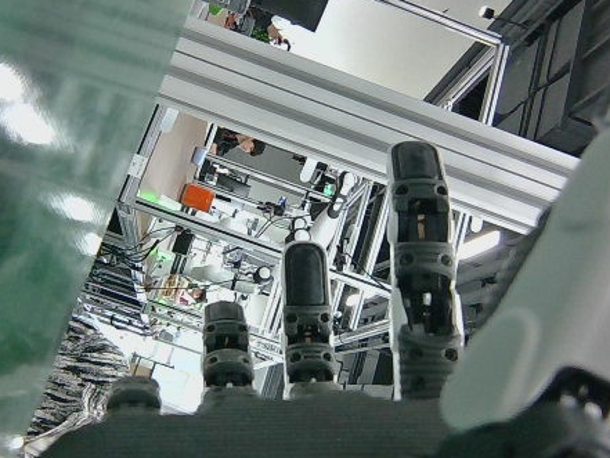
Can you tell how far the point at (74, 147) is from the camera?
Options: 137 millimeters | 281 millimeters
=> 137 millimeters
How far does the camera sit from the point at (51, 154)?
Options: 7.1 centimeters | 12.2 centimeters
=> 12.2 centimeters
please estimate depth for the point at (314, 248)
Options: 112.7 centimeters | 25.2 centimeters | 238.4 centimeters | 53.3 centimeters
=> 25.2 centimeters
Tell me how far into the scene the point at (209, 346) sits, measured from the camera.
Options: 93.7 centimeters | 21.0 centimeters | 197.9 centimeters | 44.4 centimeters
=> 21.0 centimeters
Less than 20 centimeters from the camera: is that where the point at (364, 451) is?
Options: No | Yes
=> Yes
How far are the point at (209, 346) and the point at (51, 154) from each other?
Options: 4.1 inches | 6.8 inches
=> 4.1 inches
